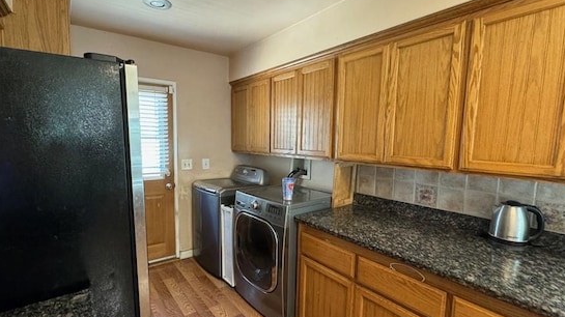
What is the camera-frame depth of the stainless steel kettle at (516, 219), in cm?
141.0
